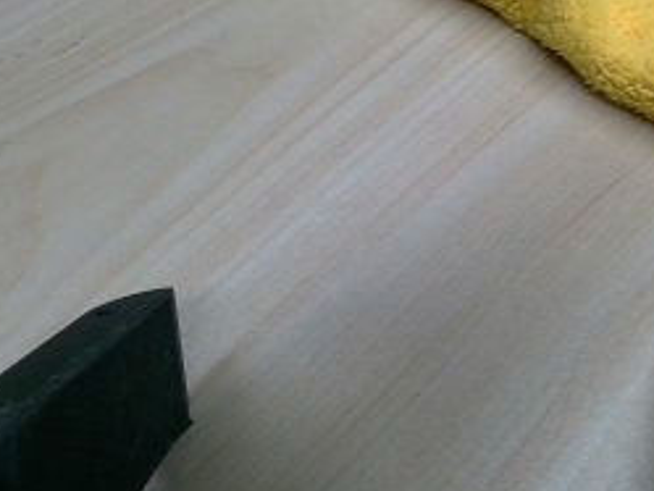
Prompt: How far does pixel (287, 103) lie from the point of view of this shot?
Response: 13.3 centimeters.

Prompt: Is pixel (127, 263) further back in the scene than pixel (35, 114)? (Y/N)
Response: N.

Prompt: Range to pixel (93, 334)?
Response: 7.3 centimeters.

